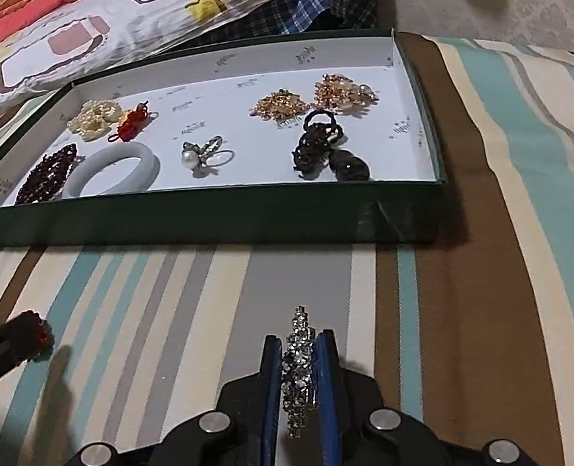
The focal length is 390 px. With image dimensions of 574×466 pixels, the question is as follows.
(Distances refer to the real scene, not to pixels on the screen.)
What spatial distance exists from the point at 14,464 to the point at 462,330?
0.195 m

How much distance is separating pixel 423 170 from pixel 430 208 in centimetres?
4.3

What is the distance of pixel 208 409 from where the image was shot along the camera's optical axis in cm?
12.6

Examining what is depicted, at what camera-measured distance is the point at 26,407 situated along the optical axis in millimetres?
132

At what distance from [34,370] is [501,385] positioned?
19.9cm

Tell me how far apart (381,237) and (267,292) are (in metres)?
0.054

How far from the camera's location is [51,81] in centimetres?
55.8

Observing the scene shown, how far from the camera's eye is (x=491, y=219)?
6.48 inches

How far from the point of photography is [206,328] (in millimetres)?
151

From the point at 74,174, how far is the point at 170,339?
0.163m

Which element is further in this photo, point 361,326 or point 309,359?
point 361,326

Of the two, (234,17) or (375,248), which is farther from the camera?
(234,17)

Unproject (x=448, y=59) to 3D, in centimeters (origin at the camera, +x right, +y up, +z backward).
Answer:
(13.8, 15.2, -28.8)

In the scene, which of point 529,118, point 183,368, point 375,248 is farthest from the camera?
point 529,118

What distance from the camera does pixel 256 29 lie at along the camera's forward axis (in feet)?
2.489

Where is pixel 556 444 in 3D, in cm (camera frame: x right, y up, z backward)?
(9.0, -7.0, -9.1)

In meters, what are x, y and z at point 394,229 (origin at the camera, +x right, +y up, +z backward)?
(0.045, 0.002, -0.159)

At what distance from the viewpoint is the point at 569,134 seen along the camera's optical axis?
0.666ft

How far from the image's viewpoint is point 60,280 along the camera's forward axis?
0.185 meters

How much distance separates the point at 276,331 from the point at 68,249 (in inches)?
5.50

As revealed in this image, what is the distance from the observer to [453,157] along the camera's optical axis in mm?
200

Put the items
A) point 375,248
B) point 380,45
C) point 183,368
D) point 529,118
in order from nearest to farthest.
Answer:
point 183,368 < point 375,248 < point 529,118 < point 380,45

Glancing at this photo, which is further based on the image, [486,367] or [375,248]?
[375,248]
